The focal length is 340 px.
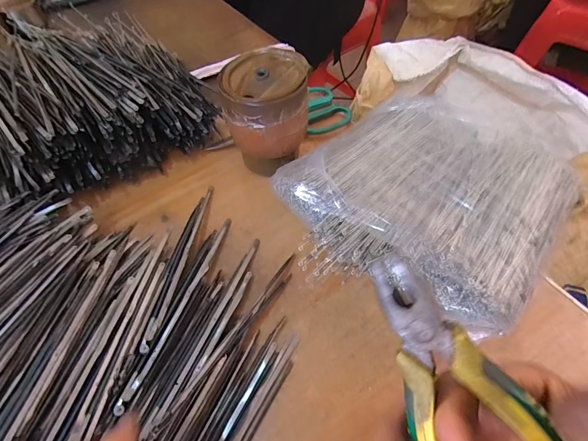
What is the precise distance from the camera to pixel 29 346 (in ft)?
0.773

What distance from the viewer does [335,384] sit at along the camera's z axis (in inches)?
10.57

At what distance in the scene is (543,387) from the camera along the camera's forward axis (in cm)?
16.3

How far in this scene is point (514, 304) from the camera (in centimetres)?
23.8

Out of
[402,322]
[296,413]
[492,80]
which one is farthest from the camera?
[492,80]

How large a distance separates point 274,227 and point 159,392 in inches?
7.00

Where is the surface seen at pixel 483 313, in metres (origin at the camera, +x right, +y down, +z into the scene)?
(0.130, 0.064, 0.234)

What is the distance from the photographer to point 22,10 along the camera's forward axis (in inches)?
21.75

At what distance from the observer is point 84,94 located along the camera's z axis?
1.144ft

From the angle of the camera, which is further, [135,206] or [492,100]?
[492,100]

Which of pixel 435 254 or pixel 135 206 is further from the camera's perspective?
pixel 135 206

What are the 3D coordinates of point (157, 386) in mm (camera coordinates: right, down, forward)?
(-99, 120, 246)

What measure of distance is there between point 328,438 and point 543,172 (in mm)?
280

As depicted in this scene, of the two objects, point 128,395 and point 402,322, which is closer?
point 402,322

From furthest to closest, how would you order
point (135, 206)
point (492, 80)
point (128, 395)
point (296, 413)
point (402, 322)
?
point (492, 80) > point (135, 206) > point (296, 413) > point (128, 395) > point (402, 322)

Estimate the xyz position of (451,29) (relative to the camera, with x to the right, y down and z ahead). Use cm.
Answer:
(63.0, -76.4, 136.2)

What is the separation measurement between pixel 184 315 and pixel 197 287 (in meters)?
0.029

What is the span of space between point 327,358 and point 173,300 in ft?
0.451

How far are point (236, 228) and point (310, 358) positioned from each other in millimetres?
149

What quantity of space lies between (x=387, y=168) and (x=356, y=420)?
0.209 m

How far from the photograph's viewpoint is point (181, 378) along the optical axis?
252mm

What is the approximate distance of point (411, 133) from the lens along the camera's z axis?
333 mm

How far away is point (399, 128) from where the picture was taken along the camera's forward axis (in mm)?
342
